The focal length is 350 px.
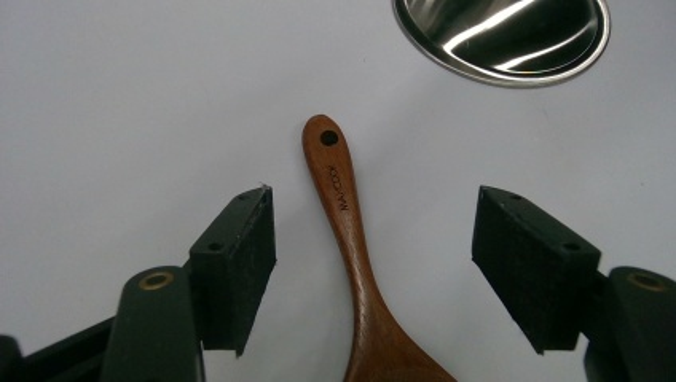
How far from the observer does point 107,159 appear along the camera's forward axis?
185 mm

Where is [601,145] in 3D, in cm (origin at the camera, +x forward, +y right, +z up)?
(19.4, 14.9, 2.6)

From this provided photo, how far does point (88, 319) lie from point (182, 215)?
0.059m

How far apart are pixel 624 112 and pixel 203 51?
0.257 meters

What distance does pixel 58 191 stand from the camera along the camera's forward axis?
177 millimetres

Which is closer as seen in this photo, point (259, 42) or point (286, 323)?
point (286, 323)

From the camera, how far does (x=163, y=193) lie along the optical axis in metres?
0.178

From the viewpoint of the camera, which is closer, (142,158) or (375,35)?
(142,158)

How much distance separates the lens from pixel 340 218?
0.162 metres

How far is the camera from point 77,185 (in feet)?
0.585

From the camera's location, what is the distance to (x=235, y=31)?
0.733 ft

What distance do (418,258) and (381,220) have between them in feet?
0.084

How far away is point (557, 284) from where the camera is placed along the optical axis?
0.225ft

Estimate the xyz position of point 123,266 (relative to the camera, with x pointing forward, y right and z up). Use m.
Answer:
(0.163, -0.102, -0.036)

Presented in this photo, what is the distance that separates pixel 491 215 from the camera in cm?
9.3

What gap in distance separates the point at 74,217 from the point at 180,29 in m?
0.133

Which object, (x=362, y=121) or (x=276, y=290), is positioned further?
(x=362, y=121)

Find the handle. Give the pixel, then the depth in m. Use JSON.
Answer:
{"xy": [338, 187], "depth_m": 0.167}
